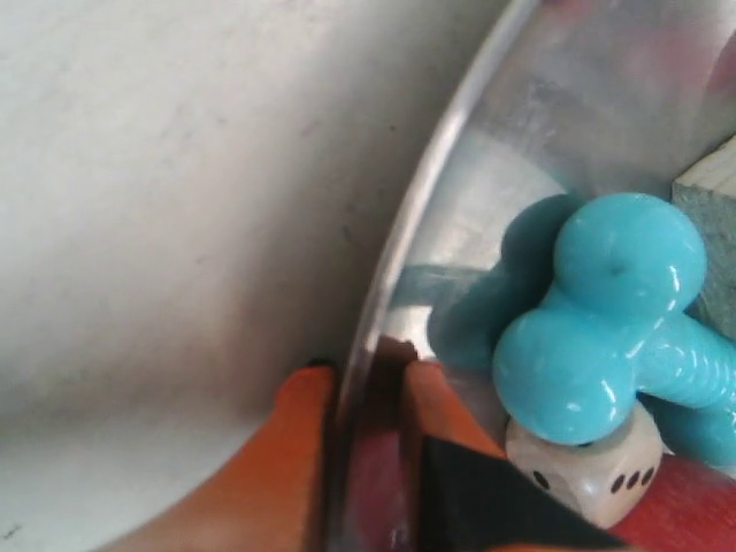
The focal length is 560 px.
- Looking at this photo, what's the depth of the bone at (599, 335), in inches? Just the number.
= 4.3
- How far off is the point at (107, 59) from whoever took this picture, in inches? Just the number.
= 3.1
- Tell me the distance from the camera to the point at (232, 447). In inches, please. Just the number.
= 4.5
